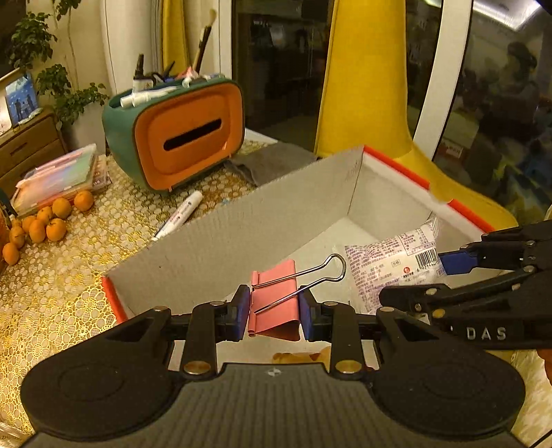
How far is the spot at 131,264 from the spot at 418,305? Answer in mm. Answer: 181 mm
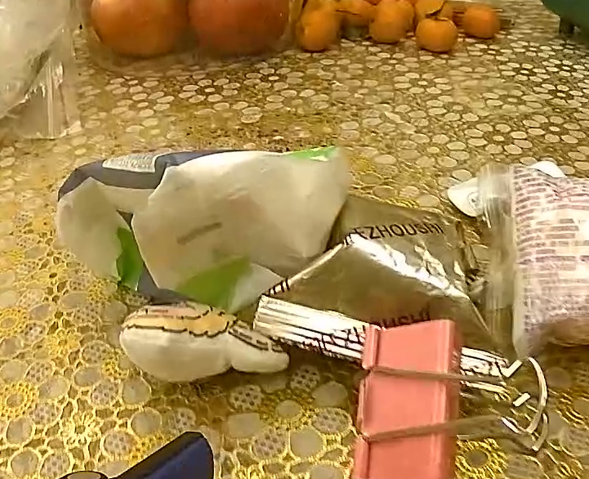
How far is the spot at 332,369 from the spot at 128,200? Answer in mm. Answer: 96 mm
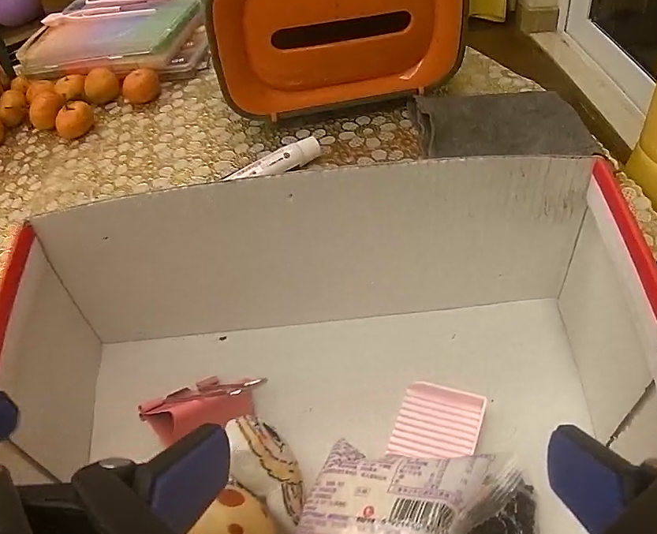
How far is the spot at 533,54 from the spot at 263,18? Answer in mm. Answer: 1260 mm
